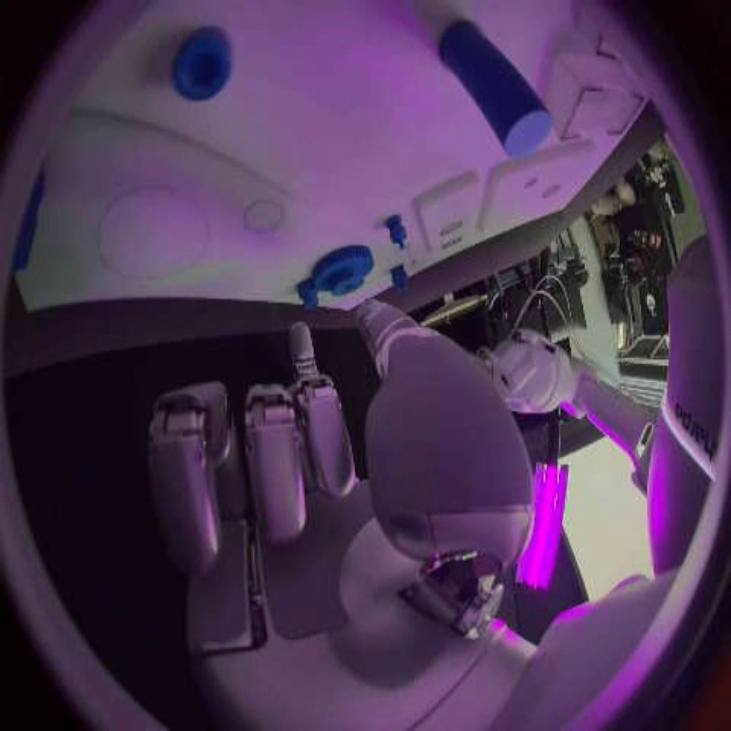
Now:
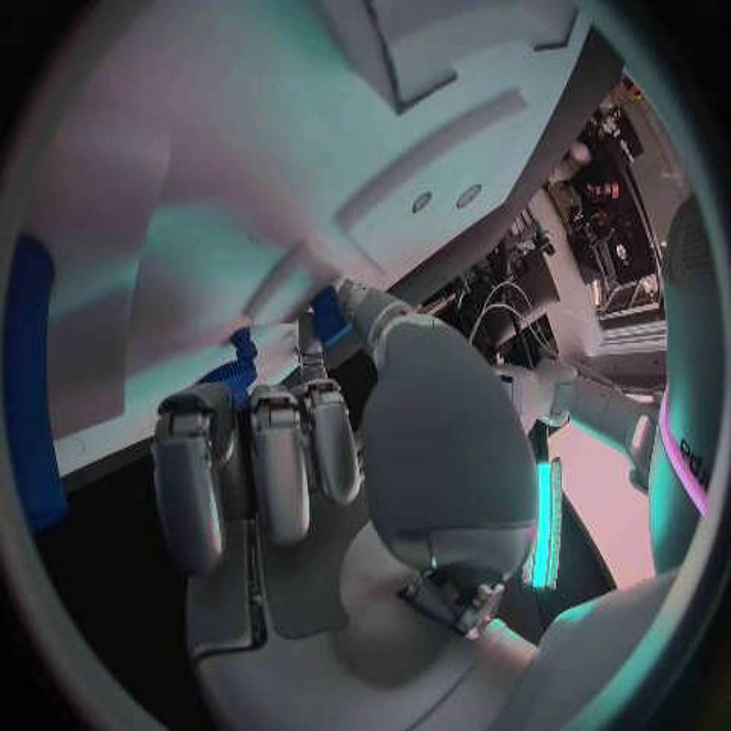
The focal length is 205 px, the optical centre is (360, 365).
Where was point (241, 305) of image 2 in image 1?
[417, 191]
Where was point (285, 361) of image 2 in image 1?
[372, 281]
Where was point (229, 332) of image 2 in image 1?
[391, 210]
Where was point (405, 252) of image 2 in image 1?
[498, 216]
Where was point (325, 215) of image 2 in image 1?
[488, 163]
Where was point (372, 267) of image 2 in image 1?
[477, 216]
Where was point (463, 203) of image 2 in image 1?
[541, 195]
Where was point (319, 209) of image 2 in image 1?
[489, 158]
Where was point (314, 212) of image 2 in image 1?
[486, 158]
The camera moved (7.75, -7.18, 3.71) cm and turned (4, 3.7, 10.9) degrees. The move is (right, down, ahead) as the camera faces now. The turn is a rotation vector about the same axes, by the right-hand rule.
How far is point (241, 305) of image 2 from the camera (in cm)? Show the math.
In image 1: (417, 191)
Lens distortion: too large to triangulate
Depth by eye: about 9.7 cm
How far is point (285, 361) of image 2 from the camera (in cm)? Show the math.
In image 1: (372, 281)
Lens distortion: too large to triangulate
Depth by eye: about 25.0 cm
